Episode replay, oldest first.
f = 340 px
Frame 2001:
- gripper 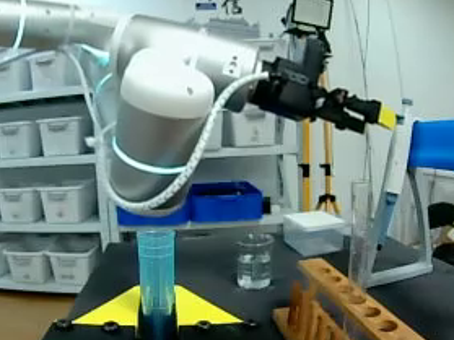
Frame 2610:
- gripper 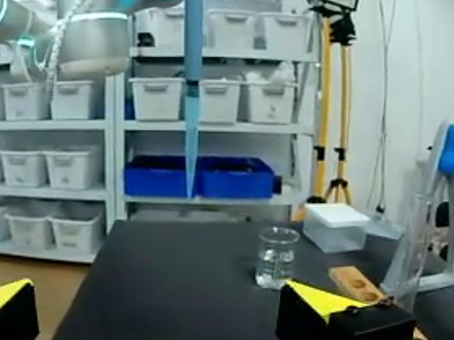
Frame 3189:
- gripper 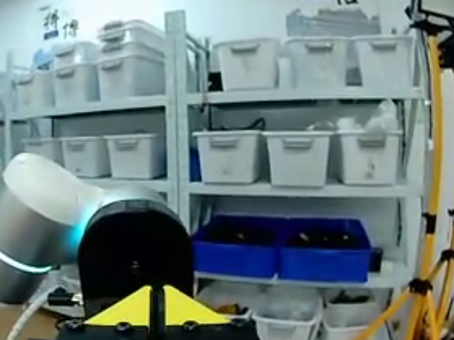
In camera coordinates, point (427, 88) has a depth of 1.27m.
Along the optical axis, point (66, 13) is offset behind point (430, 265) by 1.03m.
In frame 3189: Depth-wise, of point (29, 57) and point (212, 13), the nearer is point (212, 13).
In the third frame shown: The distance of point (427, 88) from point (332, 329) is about 1.14m.
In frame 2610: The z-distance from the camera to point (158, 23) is 1.77m.
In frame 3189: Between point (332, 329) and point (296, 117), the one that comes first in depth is point (332, 329).
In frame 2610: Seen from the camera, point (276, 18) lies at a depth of 1.86m.
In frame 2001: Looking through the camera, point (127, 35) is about 0.41m away.
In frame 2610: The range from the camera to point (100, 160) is 2.04m.
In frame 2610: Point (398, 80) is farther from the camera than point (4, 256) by 0.59m.
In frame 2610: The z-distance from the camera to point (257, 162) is 2.37m.
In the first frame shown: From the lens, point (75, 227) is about 1.91m away.
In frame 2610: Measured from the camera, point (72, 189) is 1.89m away.
